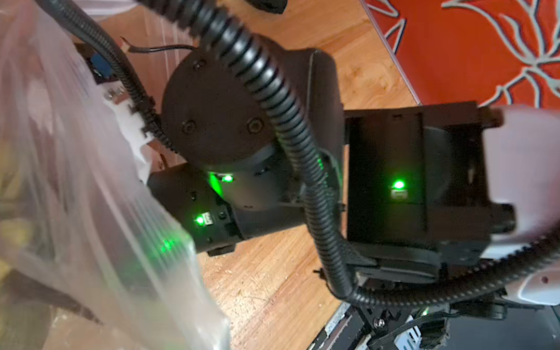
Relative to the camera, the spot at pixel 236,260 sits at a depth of 36.3 centimeters.
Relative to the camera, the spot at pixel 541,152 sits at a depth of 14.0 centimeters.
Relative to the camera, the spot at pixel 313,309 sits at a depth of 41.0 centimeters.
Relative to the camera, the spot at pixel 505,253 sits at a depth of 14.4 centimeters.
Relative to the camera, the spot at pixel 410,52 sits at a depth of 68.4 centimeters.
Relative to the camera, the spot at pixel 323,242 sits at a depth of 12.8 centimeters.
